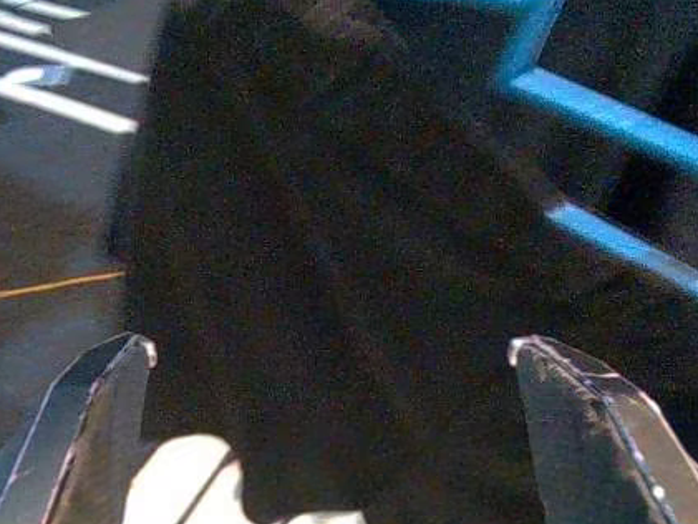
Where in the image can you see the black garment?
[310,295]

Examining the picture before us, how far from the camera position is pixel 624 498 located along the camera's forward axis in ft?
0.255

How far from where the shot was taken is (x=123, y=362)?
9.3cm

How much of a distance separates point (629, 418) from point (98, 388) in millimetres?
65

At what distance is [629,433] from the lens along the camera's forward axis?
0.080 meters

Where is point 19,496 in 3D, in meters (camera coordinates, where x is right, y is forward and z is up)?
(-0.035, 0.067, -0.025)

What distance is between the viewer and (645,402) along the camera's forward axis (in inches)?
3.31

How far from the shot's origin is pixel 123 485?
0.089m

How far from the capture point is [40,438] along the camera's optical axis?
0.074 m

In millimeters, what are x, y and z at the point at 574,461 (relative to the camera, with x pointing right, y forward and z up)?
(29, 89, -26)

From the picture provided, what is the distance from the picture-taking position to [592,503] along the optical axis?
84 mm

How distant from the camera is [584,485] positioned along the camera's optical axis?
0.086 m

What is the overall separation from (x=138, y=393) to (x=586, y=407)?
6.3cm
